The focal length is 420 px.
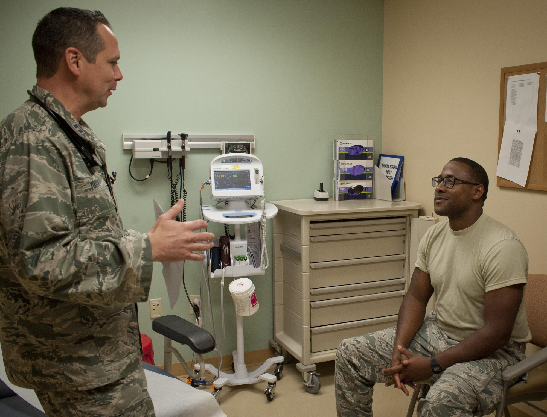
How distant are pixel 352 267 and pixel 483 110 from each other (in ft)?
3.82

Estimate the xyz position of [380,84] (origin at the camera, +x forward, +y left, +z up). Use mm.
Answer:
(3146, -806, 934)

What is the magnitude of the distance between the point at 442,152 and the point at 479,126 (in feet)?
0.99

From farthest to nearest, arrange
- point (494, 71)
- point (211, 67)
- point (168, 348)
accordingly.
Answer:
point (211, 67) → point (494, 71) → point (168, 348)

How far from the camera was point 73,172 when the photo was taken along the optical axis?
38.6 inches

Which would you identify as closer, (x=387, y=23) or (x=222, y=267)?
(x=222, y=267)

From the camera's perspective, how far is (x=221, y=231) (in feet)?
9.12

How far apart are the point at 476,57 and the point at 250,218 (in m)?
1.56

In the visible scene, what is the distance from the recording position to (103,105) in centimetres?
118

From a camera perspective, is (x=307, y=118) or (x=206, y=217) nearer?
(x=206, y=217)

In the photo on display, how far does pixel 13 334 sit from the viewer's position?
1.02 metres

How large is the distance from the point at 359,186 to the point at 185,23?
1.55 meters

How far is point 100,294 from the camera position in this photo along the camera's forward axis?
0.92 m

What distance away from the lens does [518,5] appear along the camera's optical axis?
2.10 meters

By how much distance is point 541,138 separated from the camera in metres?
2.01

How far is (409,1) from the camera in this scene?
284 cm

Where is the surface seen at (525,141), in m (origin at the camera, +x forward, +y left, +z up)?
(2.08, -1.25, 0.33)

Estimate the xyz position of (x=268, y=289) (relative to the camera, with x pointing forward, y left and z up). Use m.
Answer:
(2.92, 0.04, -0.57)

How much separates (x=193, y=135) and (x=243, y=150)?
33 cm

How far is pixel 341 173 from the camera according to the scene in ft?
9.54

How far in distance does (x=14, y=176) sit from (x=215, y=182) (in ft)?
4.94

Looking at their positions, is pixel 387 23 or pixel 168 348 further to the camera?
pixel 387 23

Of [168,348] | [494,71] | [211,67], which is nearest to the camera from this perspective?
[168,348]
